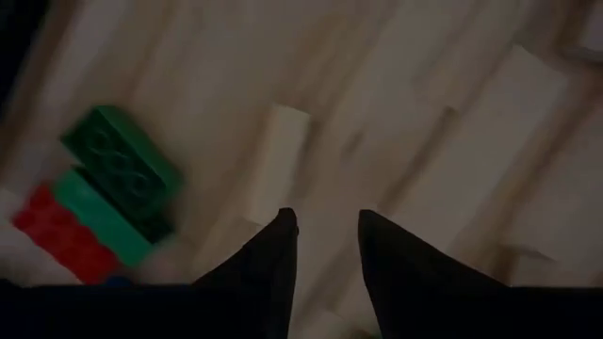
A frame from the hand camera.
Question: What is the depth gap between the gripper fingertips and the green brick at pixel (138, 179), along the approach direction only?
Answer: Along where the gripper points, the separation between its tips and the green brick at pixel (138, 179) is 7.1 cm.

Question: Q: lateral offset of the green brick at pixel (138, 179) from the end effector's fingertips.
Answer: Centering the tool tip on the green brick at pixel (138, 179) calls for a sideways translation of 10.8 cm to the left.

